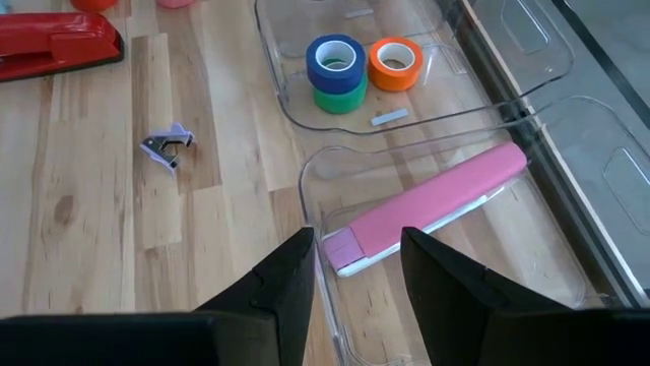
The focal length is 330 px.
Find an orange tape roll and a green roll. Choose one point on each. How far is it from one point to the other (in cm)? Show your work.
Orange tape roll: pixel (396, 49), depth ≈ 38.7 cm
Green roll: pixel (335, 103), depth ≈ 35.9 cm
Gap in the image plane ≈ 10.1 cm
Depth gap = 38.7 − 35.9 = 2.8 cm
Straight-line distance = √(gap in the image plane² + depth gap²) = √(10.1² + 2.8²) = 10.5 cm
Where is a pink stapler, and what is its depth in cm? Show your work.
Position in the image: (461, 188)
Opposite edges: (329, 260), (523, 154)
Apparent span = √((523 − 329)² + (260 − 154)²) = 221 px
Actual span ≈ 17.5 cm
Distance = focal length × actual span ÷ apparent span = 330 × 17.5 ÷ 221 = 26.1 cm
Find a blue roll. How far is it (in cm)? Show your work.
Position in the image: (335, 56)
Opposite edges: (307, 64), (365, 64)
Apparent span = 365 − 307 = 58 px
Actual span ≈ 6.0 cm
Distance = focal length × actual span ÷ apparent span = 330 × 6.0 ÷ 58 = 34.1 cm
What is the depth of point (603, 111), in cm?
26.1
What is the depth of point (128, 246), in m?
0.31
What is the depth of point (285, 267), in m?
0.08
